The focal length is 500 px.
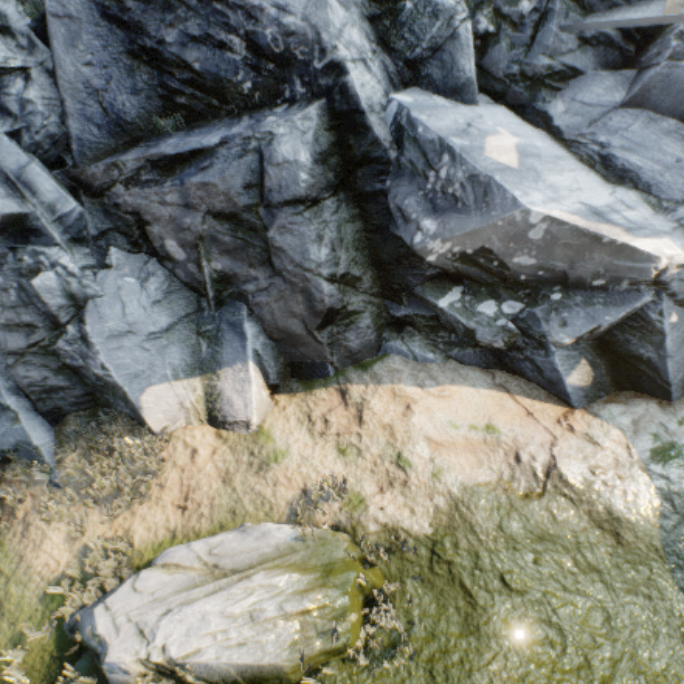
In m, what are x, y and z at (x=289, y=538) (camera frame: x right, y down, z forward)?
(-0.76, 2.99, 7.62)

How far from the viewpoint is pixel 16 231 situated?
8928 millimetres

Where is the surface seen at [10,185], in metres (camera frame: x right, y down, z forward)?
(-5.36, -2.56, 8.69)

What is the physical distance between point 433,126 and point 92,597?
8814 millimetres

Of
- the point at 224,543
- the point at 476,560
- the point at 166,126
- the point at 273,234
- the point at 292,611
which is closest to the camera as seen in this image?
the point at 292,611

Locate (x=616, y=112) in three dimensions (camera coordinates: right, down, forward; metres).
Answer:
(5.25, -4.38, 9.00)

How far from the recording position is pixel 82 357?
30.4 feet

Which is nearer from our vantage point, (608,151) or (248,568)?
(248,568)

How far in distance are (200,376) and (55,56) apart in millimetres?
5731

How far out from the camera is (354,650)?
6365 mm

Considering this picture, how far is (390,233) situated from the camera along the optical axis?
9098mm

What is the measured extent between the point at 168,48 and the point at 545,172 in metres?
6.63

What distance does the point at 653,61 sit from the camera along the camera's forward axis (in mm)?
8489

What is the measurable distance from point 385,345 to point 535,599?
5.11 metres

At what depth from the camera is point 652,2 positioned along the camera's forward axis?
28.8 feet

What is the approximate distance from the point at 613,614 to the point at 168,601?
6226 millimetres

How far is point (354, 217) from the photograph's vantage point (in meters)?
8.96

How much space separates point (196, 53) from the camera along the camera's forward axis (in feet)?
27.7

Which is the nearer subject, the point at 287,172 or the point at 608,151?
the point at 287,172

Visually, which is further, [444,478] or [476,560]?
[444,478]

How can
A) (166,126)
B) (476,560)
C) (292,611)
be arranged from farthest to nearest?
(166,126), (476,560), (292,611)

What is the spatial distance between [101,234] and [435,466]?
7165 mm

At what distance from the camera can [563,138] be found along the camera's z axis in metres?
9.21
